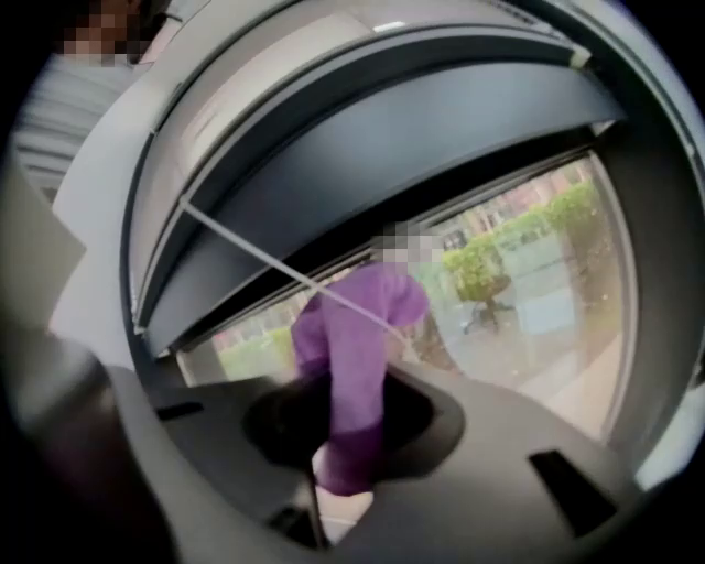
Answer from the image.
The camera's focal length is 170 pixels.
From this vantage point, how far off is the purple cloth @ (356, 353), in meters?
The camera is 0.087 m from the purple cloth @ (356, 353).
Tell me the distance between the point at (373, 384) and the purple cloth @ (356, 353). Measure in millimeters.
It comes to 20 mm.
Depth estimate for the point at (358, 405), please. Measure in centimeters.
It's about 7.7 cm away.
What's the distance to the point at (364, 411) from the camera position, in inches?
Approximately 3.0 in.
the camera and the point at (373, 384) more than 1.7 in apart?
Yes.
